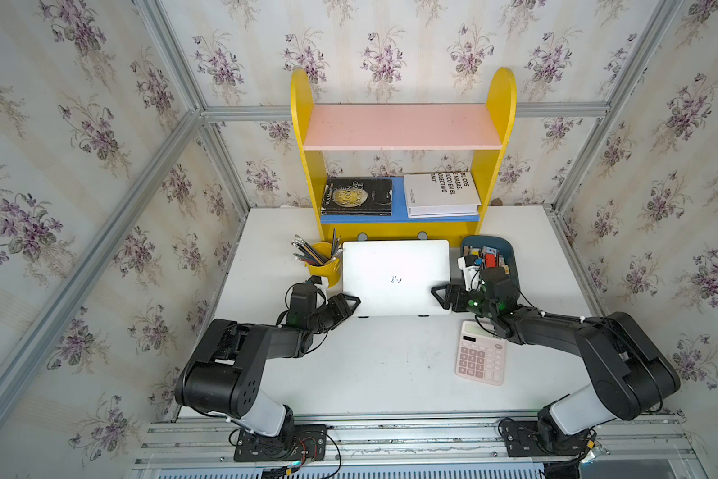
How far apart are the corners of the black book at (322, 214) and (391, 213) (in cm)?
20.9
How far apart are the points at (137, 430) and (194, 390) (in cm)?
47.1
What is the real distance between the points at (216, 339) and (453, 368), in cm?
58.7
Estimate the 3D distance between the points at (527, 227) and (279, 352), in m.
0.934
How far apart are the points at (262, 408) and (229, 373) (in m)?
0.148
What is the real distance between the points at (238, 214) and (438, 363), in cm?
89.3
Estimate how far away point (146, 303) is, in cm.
78.1
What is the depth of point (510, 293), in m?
0.727
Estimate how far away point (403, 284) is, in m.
0.934
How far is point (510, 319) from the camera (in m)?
0.685
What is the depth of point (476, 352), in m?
0.866
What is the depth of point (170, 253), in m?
0.868
